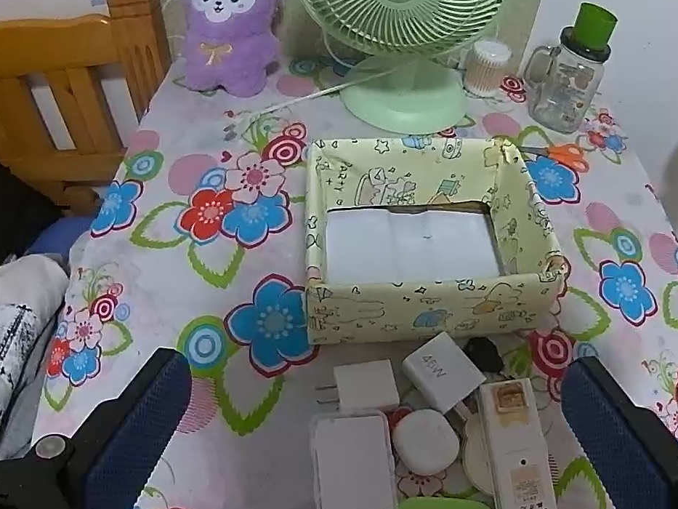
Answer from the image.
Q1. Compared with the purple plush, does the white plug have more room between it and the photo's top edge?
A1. yes

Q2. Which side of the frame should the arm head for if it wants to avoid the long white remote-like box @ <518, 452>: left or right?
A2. left

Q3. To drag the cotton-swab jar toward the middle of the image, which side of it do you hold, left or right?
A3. left

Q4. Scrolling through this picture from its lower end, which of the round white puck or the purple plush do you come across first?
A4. the round white puck

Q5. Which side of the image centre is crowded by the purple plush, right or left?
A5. left

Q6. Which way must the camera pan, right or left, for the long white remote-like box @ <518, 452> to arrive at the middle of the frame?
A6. right

